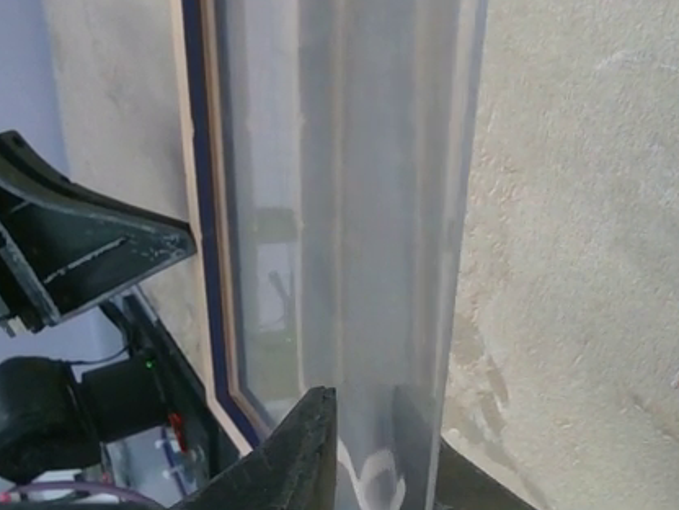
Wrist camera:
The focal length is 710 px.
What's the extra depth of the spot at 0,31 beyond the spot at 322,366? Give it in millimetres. About 350 millimeters
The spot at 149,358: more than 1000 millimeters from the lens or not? No
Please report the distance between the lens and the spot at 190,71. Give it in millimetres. About 334 millimeters
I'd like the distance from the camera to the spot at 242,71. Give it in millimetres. About 322 millimeters
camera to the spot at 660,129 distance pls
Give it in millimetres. About 151 millimeters
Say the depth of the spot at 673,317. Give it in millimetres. About 158 millimeters
